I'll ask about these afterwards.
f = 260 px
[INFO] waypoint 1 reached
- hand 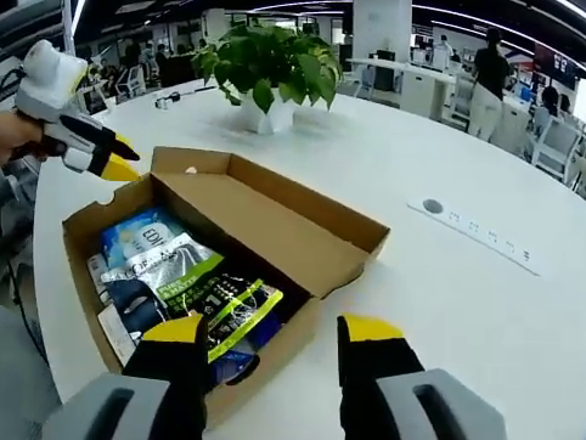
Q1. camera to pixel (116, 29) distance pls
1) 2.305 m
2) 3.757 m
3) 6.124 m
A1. 2

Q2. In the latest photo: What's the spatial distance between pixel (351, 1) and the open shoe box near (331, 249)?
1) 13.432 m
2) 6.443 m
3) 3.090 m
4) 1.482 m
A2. 2

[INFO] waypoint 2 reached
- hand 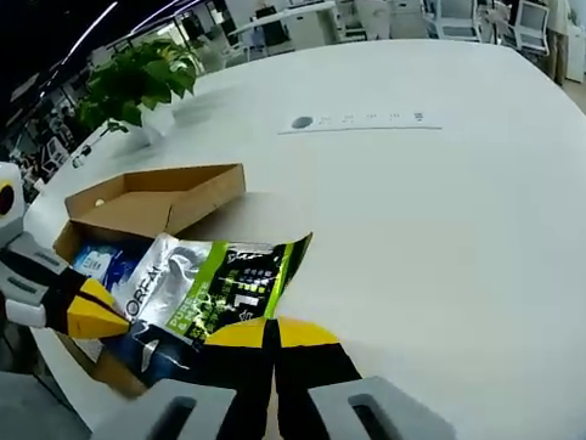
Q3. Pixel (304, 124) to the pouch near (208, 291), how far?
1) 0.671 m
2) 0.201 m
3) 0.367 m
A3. 3

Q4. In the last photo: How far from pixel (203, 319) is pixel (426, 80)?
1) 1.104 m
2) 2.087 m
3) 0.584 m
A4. 3

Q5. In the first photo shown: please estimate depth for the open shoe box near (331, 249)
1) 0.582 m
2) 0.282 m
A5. 2

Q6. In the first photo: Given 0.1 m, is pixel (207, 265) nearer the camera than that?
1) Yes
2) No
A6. 2

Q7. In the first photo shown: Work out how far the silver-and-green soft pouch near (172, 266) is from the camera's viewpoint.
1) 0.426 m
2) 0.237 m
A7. 2

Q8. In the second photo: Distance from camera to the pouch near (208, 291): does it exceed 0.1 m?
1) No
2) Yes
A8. 2

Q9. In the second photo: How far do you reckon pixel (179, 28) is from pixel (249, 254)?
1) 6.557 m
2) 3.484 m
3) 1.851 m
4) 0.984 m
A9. 1

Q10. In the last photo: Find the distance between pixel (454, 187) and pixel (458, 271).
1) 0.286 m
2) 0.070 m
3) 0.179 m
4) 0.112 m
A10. 4

